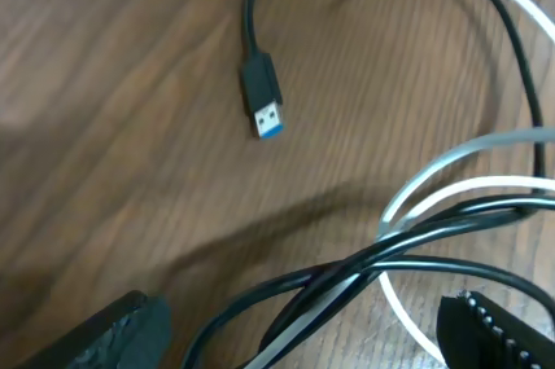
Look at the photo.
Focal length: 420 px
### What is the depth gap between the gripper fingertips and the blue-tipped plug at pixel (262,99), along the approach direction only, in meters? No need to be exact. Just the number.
0.11

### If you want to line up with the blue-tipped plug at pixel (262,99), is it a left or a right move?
left

